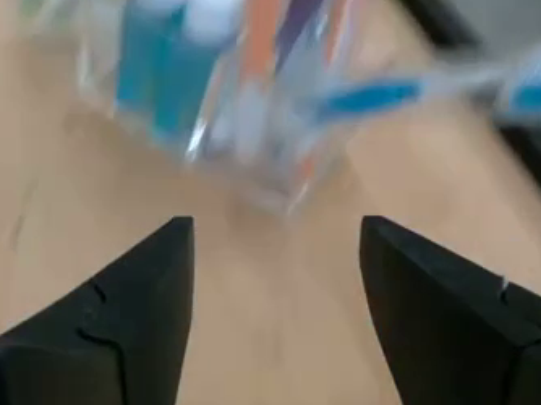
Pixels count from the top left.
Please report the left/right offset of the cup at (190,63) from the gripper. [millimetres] 25 millimetres to the left
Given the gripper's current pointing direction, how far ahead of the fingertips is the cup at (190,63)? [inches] 4.4 inches
